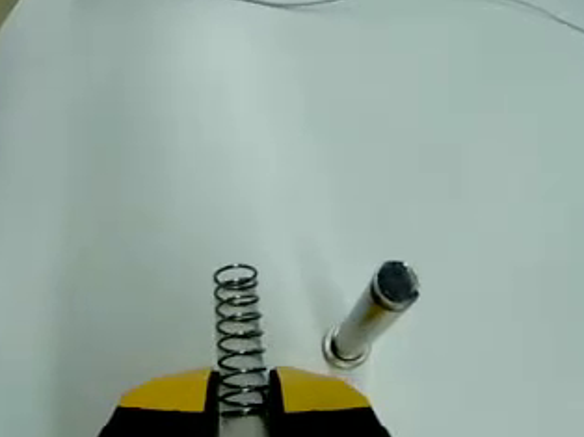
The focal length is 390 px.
1. depth from camera for the spring at (237, 317)
Answer in cm. Roughly is fine. Answer in JSON.
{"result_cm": 13}
2. Quick one: is the spring at (237, 317) under 4 cm wide? Answer in JSON.
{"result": true}
